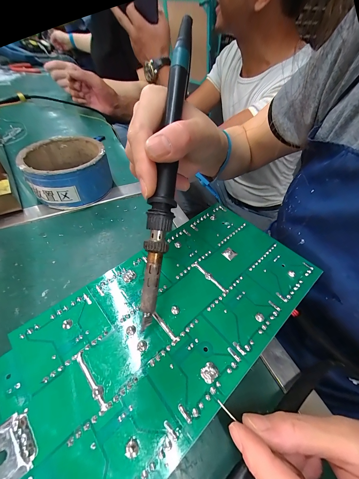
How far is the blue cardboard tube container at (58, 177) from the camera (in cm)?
32.7
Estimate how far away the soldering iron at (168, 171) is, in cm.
15.6
